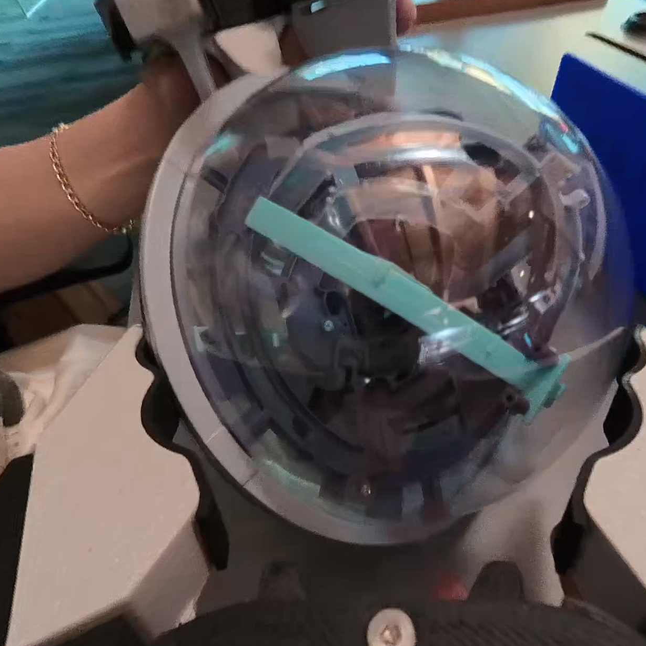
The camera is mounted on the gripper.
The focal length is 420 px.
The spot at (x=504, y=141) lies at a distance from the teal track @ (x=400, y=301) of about 53 millimetres.
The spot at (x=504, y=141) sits 106 millimetres from the camera.
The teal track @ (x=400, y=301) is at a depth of 94 millimetres.
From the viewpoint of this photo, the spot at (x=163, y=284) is 111 millimetres away.
